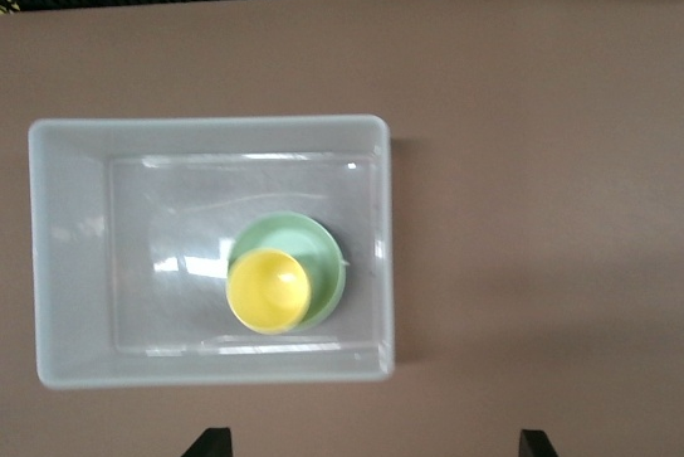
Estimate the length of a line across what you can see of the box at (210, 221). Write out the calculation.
Real size ≈ 24.2 cm
Edge pixels: (208, 118), (215, 383)
Size in pixels = √((215 - 208)² + (383 - 118)²) = 265 px
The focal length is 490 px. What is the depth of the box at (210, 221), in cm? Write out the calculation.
Distance from the camera = focal length × real size / size in pixels = 490 × 24.2 / 265 = 44.7 cm
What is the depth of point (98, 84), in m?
0.53
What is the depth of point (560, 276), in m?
0.55
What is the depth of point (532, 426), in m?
0.55
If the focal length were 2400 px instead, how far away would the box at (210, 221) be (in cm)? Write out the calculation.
Distance from the camera = focal length × real size / size in pixels = 2400 × 24.2 / 265 = 219.2 cm
